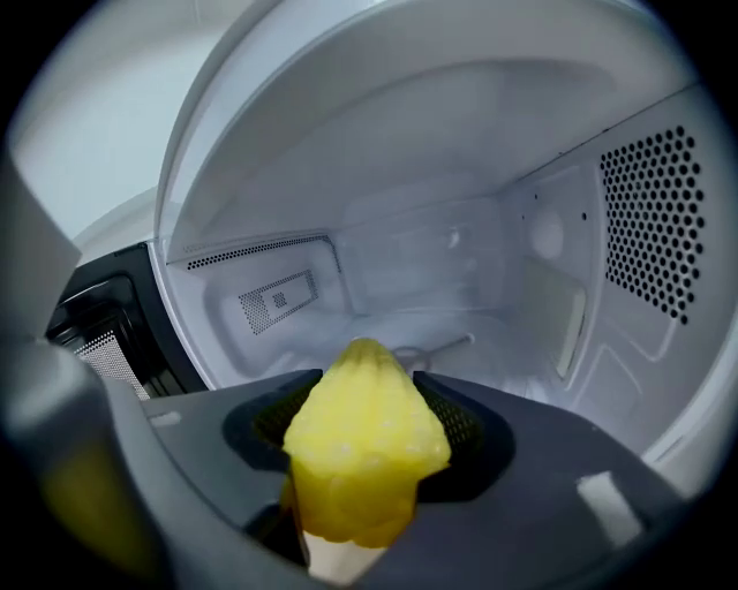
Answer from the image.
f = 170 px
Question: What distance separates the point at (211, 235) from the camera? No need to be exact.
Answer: 122 millimeters

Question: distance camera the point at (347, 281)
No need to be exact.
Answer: 355 millimeters

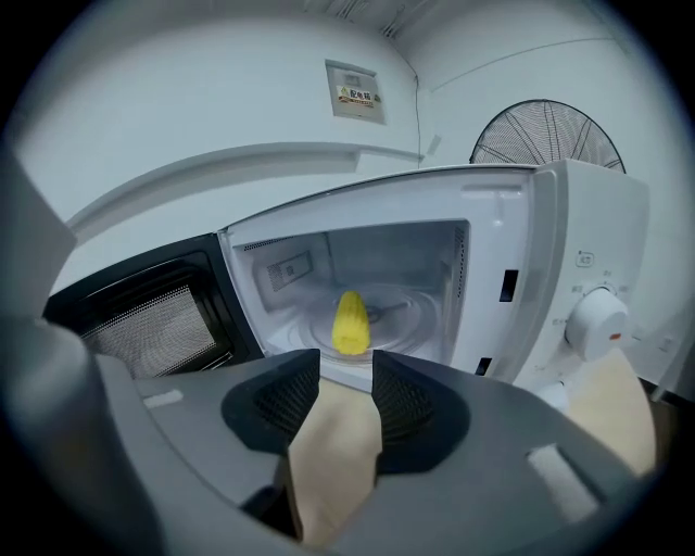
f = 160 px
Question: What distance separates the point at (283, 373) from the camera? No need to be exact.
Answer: 68 millimeters

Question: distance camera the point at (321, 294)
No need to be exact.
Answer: 423 millimeters

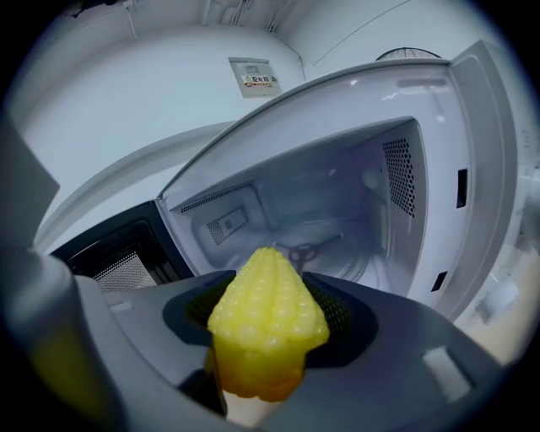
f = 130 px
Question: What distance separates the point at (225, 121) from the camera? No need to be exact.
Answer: 794 millimeters

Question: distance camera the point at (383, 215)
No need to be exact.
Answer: 125 millimeters

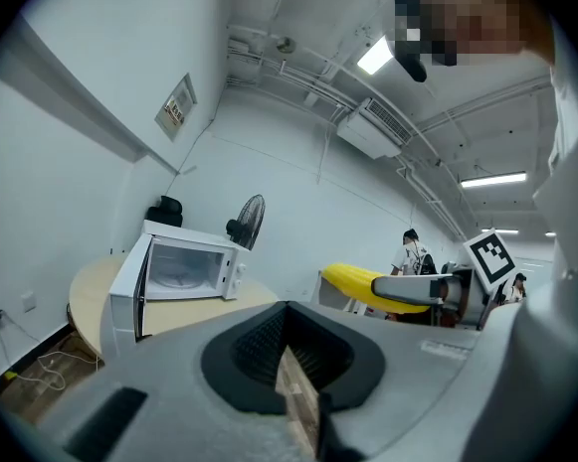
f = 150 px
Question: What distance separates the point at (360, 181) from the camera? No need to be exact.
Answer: 2454 millimeters

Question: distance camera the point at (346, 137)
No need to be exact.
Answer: 2081 millimeters

